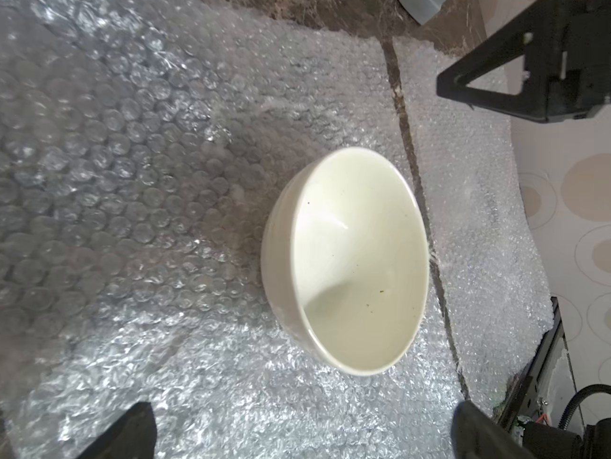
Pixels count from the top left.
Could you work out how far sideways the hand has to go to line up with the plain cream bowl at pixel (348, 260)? Just about 3.4cm to the right.
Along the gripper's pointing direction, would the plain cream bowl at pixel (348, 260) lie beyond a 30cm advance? No.
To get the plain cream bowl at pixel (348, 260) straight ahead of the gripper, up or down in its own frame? Move the gripper down.
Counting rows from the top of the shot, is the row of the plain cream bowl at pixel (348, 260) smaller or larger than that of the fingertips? The row number is smaller for the plain cream bowl at pixel (348, 260).
